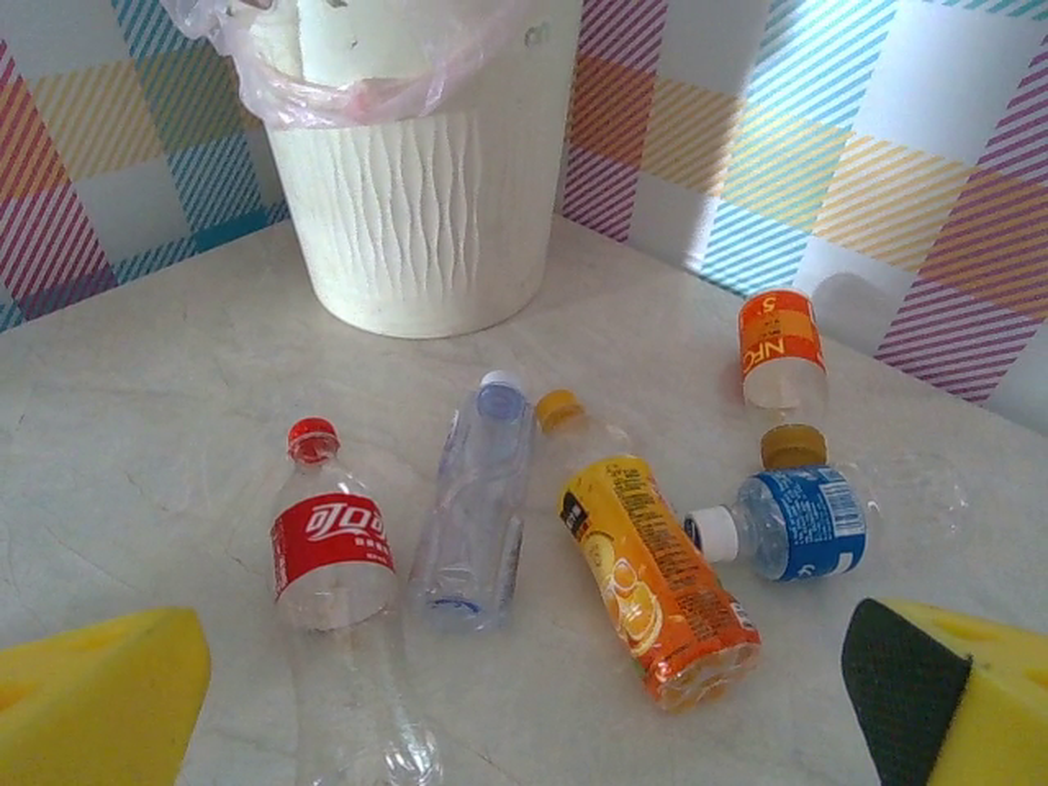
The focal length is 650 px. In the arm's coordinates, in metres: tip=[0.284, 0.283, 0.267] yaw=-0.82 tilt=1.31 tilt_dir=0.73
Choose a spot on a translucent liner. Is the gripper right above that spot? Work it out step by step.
Translucent liner: pixel (347, 105)
Spot straight below the gripper: below the picture
Gap right in the picture ≈ -0.102 m
Gap up in the picture ≈ 0.366 m
Picture right, in the arm's axes = (cos(yaw), sin(yaw)) = (cos(-0.82), sin(-0.82)) = (0.682, -0.731)
Picture up, in the arm's axes = (-sin(yaw), cos(yaw)) = (0.731, 0.682)
Move = gap right × picture right + gap up × picture up = -0.102 × (0.682, -0.731) + 0.366 × (0.731, 0.682) = (0.198, 0.324) m
New position = tip + move = (0.284, 0.283) + (0.198, 0.324) = (0.482, 0.607) m
Distance to move = √(0.198² + 0.324²) = 0.380 m
Lined up (within 0.02 m)? 0.380 ≥ 0.02, so no
